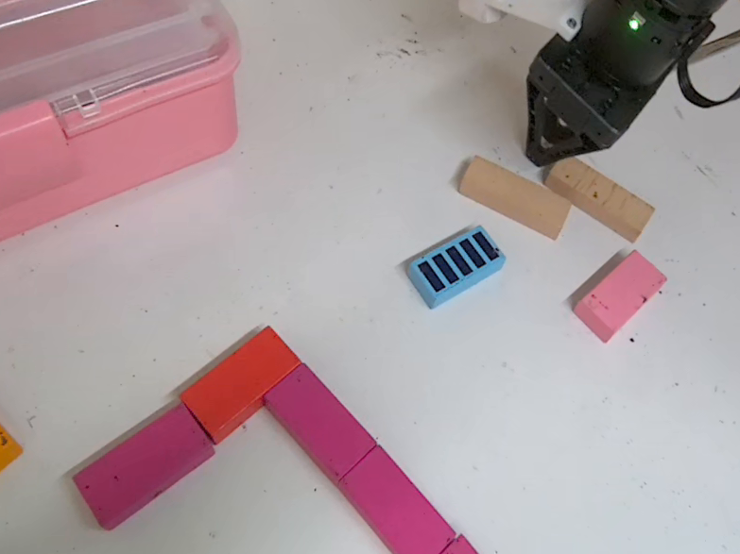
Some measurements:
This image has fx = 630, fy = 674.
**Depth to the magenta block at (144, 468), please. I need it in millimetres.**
approx. 317 millimetres

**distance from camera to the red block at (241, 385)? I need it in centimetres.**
approx. 34.1 centimetres

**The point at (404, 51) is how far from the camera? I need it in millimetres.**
approx. 500 millimetres

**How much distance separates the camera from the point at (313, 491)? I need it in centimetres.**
approx. 32.7 centimetres

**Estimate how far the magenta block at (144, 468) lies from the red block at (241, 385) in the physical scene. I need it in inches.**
approx. 2.3 inches

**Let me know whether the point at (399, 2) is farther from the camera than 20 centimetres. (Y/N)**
Y

